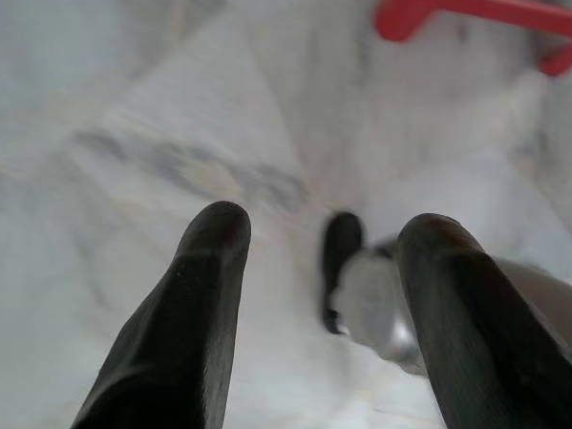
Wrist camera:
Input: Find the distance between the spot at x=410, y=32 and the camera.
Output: 62.1 cm
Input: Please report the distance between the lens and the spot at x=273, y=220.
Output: 64.5 cm
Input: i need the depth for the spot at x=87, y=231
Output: 64.4 cm
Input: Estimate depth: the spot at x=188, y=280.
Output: 6.8 cm
